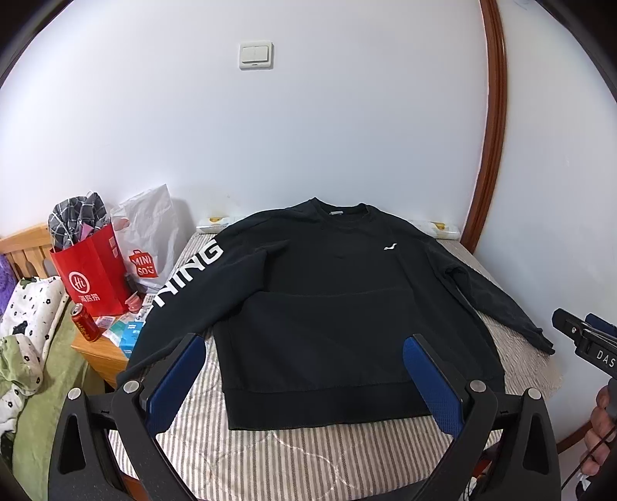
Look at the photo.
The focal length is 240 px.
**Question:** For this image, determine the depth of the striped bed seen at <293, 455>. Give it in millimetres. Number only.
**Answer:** 207

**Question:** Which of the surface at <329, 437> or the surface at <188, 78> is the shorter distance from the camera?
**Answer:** surface at <329, 437>

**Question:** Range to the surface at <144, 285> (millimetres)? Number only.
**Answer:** 609

